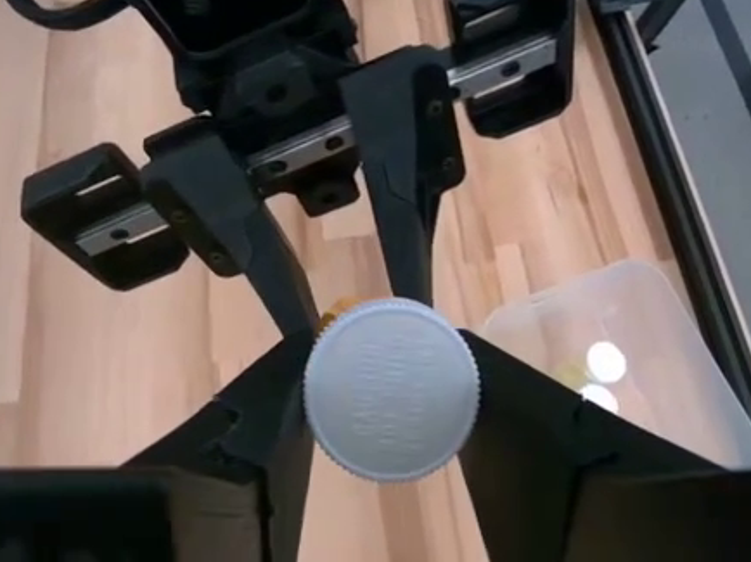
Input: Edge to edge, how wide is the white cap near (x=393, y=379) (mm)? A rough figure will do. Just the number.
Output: 25
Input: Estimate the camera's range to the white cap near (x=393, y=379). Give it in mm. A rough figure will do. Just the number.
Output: 82
